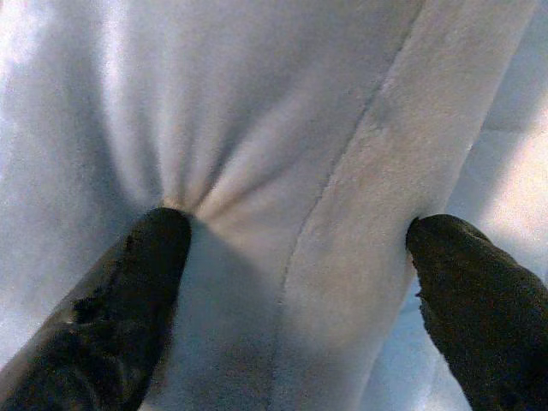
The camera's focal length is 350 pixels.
Operator: What depth would a depth sensor at the camera report for the point at (83, 284)?
Robot: 6.4 cm
Operator: Depth of the point at (119, 276) from the viewer?
Robot: 6.7 cm
Operator: Estimate the distance between the camera and the point at (236, 145).
Robot: 8.3 cm
Operator: Distance of the point at (465, 387) from the lens?
Robot: 7.1 cm
Operator: So how far away from us is the point at (402, 306) in this picture?
Robot: 10.3 cm
